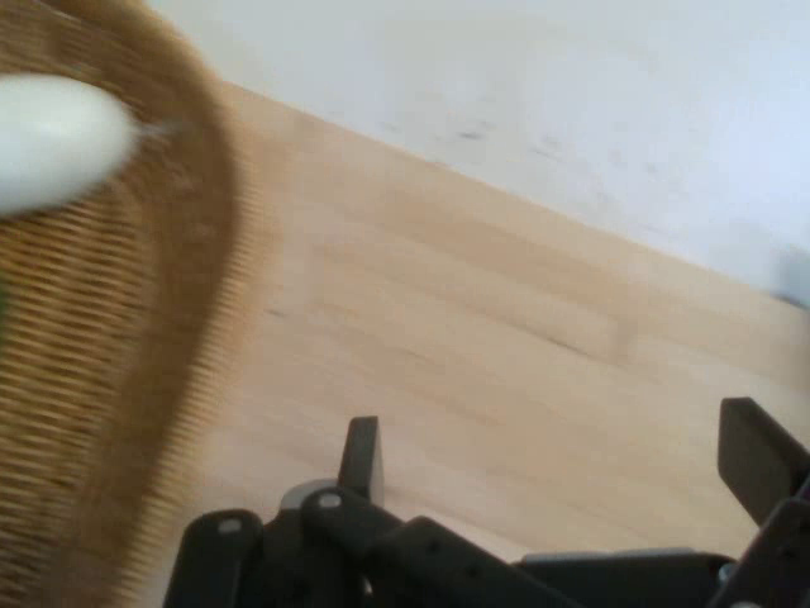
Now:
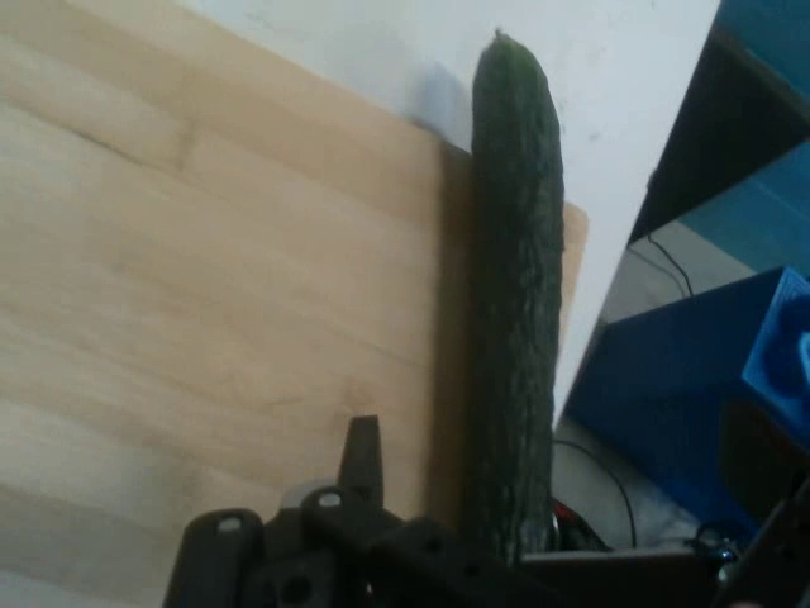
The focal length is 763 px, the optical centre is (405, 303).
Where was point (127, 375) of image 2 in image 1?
[615, 526]
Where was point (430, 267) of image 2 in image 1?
out of view
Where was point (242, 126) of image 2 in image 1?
[662, 321]
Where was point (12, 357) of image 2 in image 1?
[539, 514]
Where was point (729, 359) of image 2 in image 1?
out of view
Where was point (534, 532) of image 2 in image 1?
out of view
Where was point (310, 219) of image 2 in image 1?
[724, 392]
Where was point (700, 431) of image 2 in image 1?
out of view
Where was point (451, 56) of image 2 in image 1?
[804, 239]
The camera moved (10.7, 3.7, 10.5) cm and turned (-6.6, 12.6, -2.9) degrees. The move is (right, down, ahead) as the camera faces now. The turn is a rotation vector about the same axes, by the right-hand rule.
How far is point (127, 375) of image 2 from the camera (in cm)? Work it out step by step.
In image 1: (615, 526)
Lens distortion: small
With the camera's turn undone = (615, 526) rotated by (6.6, -12.6, 2.9) degrees = (430, 433)
Shift in x = 430 - 127 = 303 px
Pixels from centre = 430 - 405 = 25 px
Depth = (focal length * move right - pixels from centre * move ahead) / shift = (763 * 10.7 - 25 * 10.5) / 303 = (8164.1 - 262.5) / 303 = 7901.6 / 303 = 26.1 cm
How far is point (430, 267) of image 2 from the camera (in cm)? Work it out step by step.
In image 1: out of view, so can't triangulate
Estimated depth ≈ 32.0 cm
